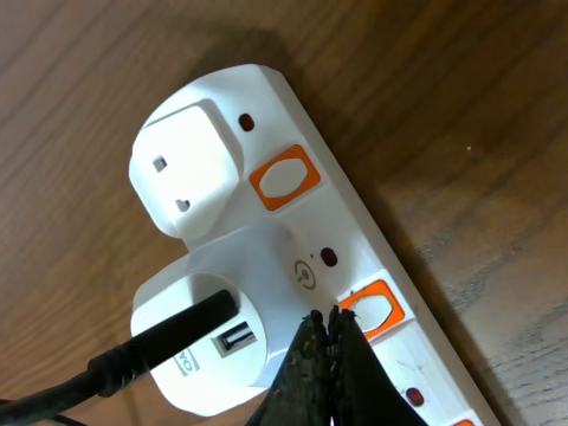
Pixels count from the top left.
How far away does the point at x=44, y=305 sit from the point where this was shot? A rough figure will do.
About 26 centimetres.
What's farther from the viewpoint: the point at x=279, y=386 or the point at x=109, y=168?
The point at x=109, y=168.
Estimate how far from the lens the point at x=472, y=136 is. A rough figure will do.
About 13 centimetres.
